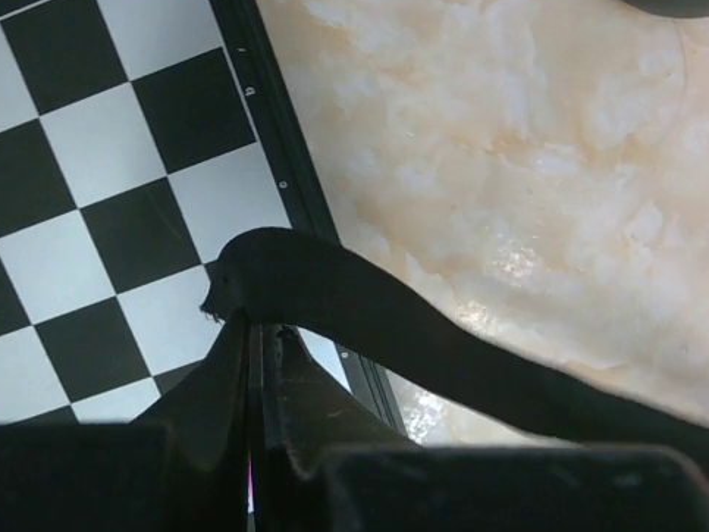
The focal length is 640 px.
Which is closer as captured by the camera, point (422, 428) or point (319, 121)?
point (319, 121)

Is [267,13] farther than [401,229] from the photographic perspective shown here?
No

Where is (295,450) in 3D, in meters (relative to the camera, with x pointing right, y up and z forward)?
(-0.007, -0.020, 0.069)

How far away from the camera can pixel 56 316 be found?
229 millimetres

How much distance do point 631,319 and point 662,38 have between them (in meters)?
0.121

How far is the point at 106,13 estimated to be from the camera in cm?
20.3

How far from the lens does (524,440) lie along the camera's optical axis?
0.116ft

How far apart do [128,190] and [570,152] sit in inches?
7.23

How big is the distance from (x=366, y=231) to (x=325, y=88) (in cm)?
6.3

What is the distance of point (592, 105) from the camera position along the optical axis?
0.910 feet

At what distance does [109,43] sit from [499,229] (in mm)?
177

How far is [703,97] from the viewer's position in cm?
28.3

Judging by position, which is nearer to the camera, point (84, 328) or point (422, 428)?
point (84, 328)

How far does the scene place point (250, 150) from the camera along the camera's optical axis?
0.733 feet

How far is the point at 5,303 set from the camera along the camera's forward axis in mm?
225

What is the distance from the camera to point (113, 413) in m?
0.243

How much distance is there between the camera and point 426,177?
275 mm

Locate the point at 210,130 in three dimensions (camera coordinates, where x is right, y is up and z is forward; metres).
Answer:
(-0.051, 0.048, 0.219)

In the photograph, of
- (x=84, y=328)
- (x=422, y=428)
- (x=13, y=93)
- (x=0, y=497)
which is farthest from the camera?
(x=422, y=428)

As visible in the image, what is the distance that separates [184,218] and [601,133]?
0.584ft

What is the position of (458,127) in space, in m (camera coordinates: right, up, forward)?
(0.042, 0.058, 0.272)

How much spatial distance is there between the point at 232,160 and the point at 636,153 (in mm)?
174

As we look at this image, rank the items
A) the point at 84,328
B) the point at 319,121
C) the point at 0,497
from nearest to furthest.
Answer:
the point at 0,497 → the point at 84,328 → the point at 319,121
